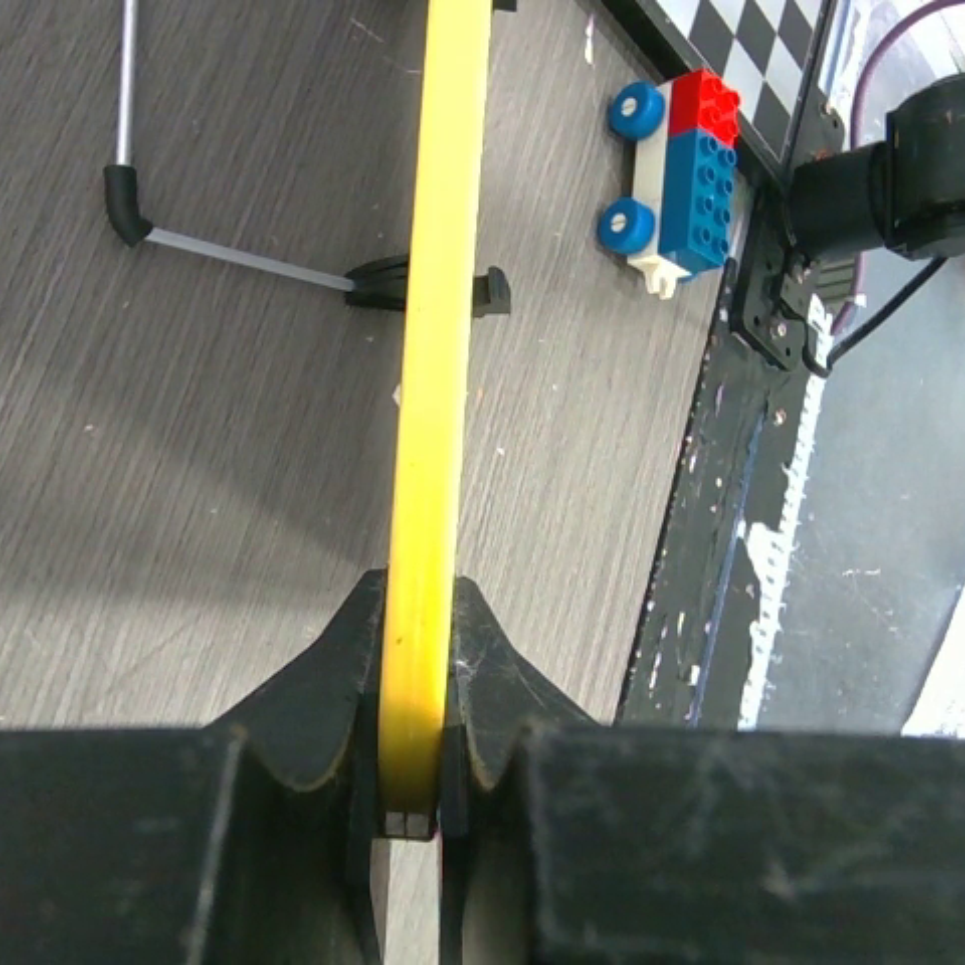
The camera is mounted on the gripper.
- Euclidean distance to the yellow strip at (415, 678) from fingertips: 2.2 in
